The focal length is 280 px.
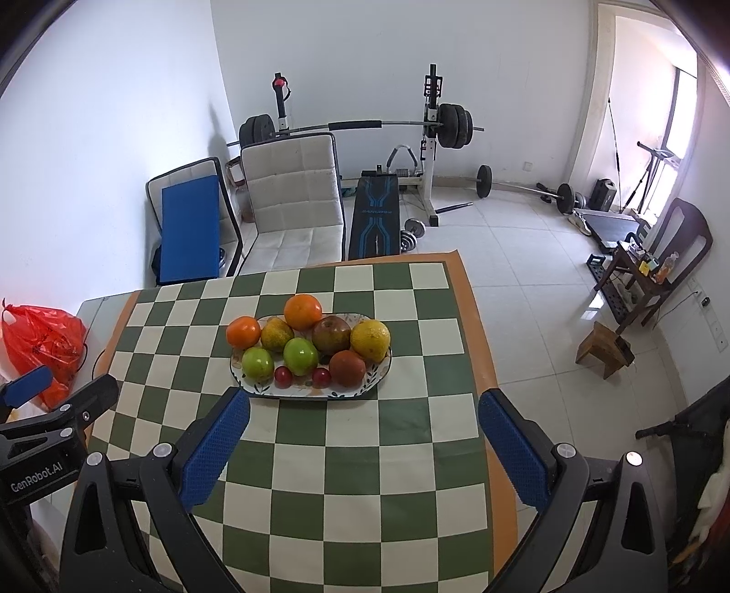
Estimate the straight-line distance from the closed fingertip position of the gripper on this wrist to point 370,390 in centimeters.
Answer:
31.7

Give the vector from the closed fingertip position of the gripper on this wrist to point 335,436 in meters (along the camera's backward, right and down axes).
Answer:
(-0.261, -0.042, 0.152)

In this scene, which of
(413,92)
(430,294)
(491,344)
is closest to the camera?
(430,294)

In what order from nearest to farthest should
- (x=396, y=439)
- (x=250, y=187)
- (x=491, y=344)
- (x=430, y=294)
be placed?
(x=396, y=439), (x=430, y=294), (x=250, y=187), (x=491, y=344)

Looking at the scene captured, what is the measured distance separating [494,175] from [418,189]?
2.502 feet

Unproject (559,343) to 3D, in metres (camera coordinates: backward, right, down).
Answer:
(-1.231, 1.052, 0.181)

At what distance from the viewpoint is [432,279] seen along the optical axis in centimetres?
56.8

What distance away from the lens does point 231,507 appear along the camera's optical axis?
0.314 metres

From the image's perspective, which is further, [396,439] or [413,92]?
[413,92]

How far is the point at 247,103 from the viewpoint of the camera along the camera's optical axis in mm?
1575

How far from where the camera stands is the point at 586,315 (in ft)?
4.349

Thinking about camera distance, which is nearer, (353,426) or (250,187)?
(353,426)

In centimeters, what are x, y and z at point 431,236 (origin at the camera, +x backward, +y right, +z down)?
(-178.0, 45.5, -48.5)

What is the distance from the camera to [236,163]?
1.710 meters

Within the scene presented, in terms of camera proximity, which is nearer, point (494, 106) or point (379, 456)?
point (379, 456)

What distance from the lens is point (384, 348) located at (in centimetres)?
42.1

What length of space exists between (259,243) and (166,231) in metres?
0.436

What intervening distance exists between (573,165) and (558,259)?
1166 millimetres

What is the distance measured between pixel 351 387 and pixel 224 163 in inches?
78.64

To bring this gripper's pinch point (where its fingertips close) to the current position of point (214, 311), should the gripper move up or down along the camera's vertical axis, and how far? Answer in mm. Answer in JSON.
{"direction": "up", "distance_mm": 33}

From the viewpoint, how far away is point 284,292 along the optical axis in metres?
0.569

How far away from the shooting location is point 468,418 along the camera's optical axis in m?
0.392

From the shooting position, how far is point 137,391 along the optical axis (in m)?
0.430

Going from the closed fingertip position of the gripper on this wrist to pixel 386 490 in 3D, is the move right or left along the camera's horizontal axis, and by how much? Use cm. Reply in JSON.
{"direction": "right", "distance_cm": 3.2}

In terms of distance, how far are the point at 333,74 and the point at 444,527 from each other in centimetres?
230.4

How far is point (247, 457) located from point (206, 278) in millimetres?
849

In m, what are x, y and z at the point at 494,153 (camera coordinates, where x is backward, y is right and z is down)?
(-1.940, 1.131, -1.340)
